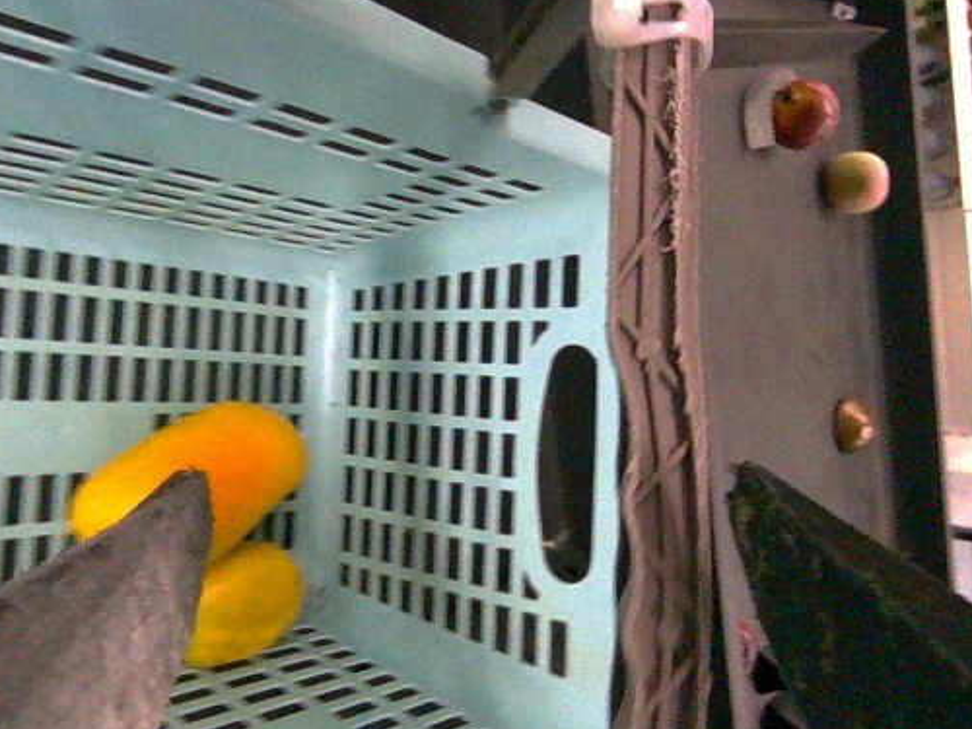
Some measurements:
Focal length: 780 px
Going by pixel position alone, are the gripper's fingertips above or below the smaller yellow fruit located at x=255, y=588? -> The gripper's fingertips appear above the smaller yellow fruit located at x=255, y=588 in the camera image.
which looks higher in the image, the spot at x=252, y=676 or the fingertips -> In the image, the fingertips appear higher than the spot at x=252, y=676.
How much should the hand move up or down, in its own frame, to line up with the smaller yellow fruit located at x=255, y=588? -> It's 22.7 centimetres down.
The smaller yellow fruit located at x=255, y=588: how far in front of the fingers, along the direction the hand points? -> That'd be 18.1 centimetres.
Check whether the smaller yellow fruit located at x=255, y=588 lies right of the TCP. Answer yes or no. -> no
